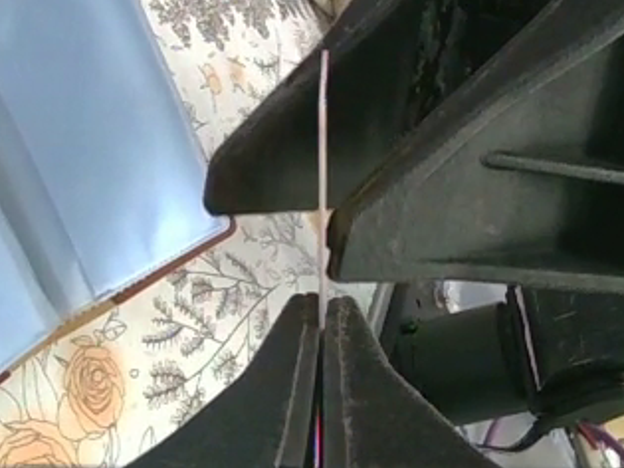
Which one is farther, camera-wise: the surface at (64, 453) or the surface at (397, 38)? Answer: The surface at (64, 453), I'd say.
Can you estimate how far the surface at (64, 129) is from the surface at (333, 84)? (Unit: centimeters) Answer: Close to 10 centimeters.
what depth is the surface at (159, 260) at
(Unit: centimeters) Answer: 26 centimeters from the camera.
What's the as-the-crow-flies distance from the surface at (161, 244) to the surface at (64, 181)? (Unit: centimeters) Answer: Roughly 4 centimeters in a straight line.
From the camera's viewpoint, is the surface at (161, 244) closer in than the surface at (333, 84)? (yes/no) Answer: No.
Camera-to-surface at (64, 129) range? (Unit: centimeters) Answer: The surface at (64, 129) sits about 25 centimeters away.
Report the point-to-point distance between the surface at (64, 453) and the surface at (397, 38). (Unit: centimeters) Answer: About 15 centimeters.
